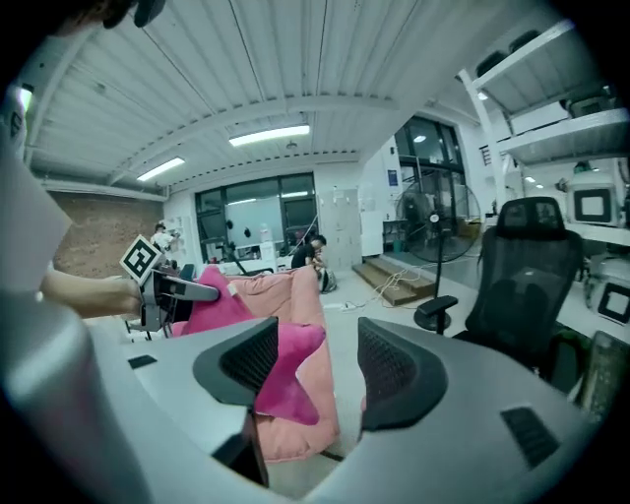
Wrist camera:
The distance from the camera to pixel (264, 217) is 3.814 metres.
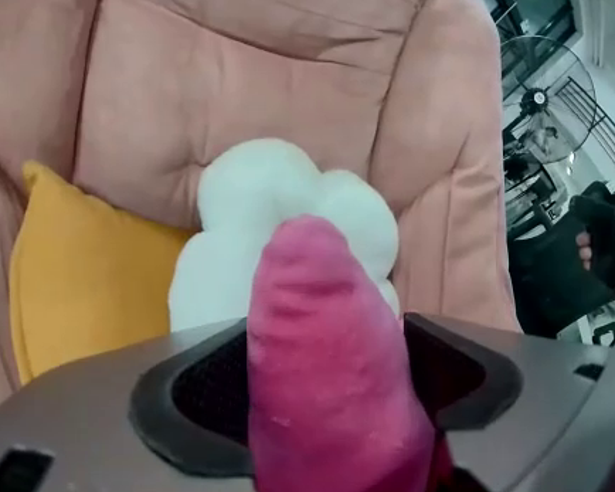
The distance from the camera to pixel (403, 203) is 0.283 metres.
